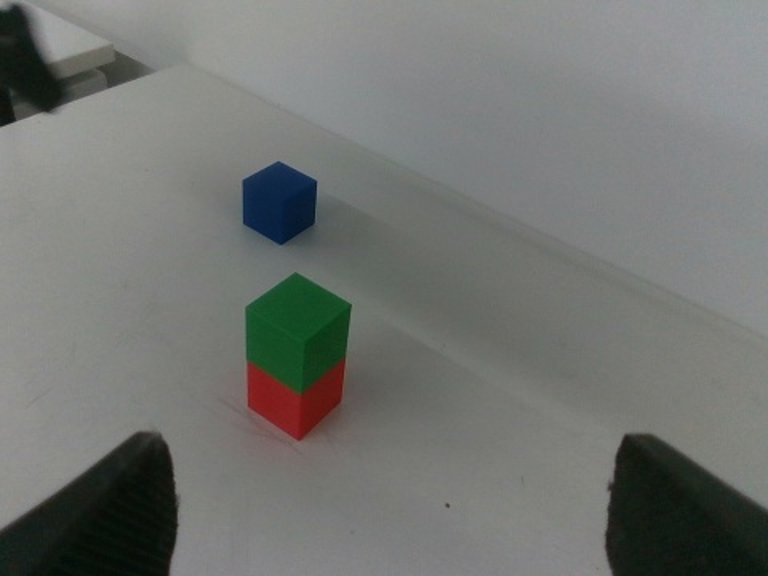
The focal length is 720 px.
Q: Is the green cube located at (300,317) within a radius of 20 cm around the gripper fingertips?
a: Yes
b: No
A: b
